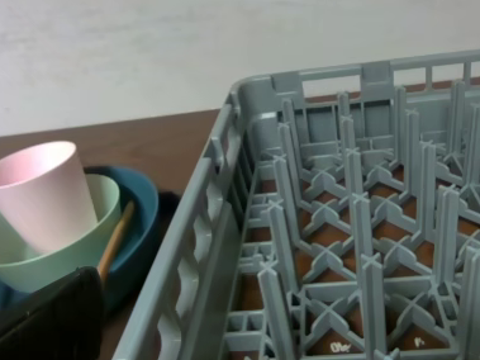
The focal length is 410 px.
the cup located at column 33, row 185 lateral position vs fingertips = left 8.1 inches
sensor-to-cup located at column 33, row 185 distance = 12.3 inches
